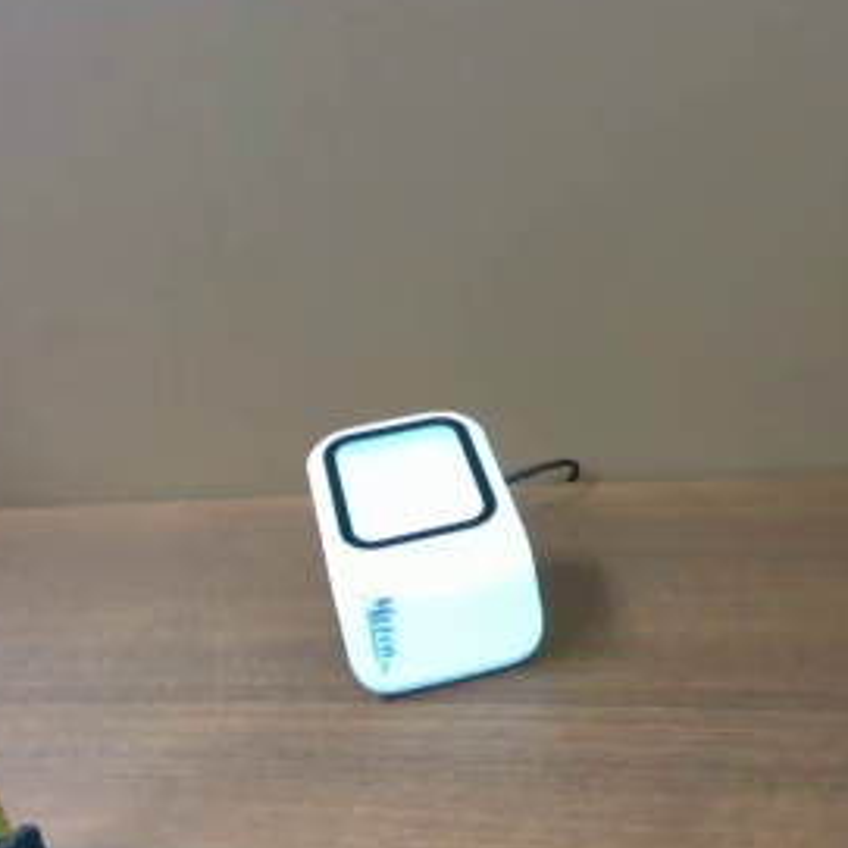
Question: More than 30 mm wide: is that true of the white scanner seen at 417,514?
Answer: Yes

